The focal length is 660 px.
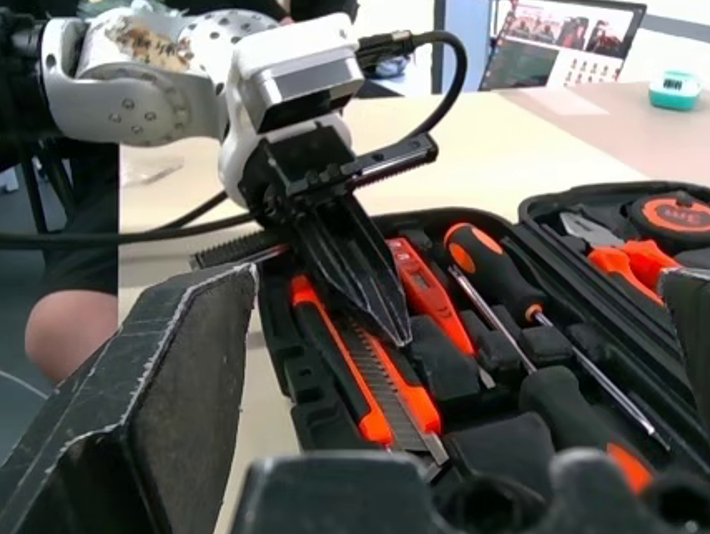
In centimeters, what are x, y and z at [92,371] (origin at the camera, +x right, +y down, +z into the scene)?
(-2.6, 1.0, 6.8)

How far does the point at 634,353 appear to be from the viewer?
26.0cm

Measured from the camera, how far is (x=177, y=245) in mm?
405

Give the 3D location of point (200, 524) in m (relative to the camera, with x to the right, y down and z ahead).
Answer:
(-0.017, 0.028, 0.074)

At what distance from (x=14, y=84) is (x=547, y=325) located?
27.5cm

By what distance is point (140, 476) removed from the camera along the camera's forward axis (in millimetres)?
62

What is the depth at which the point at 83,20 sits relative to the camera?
340 mm

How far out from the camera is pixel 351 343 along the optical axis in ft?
0.89

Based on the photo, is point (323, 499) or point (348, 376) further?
point (348, 376)

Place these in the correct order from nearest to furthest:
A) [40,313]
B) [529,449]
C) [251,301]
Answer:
[251,301]
[529,449]
[40,313]

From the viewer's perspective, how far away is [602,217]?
382 millimetres

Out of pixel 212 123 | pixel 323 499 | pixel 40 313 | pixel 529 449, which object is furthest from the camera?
pixel 40 313

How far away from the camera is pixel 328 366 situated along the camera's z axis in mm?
260

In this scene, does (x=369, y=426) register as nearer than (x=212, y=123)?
Yes

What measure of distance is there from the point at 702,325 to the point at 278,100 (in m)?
0.19

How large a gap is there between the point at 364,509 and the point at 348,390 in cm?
20.3

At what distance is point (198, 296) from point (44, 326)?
921mm

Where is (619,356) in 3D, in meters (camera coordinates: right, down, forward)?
(0.109, 0.037, 0.262)

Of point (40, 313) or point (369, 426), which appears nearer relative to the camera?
point (369, 426)

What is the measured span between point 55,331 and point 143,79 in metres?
0.68

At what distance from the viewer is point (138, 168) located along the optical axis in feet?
1.72

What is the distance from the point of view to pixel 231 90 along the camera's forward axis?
0.894 feet

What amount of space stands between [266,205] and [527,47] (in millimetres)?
950
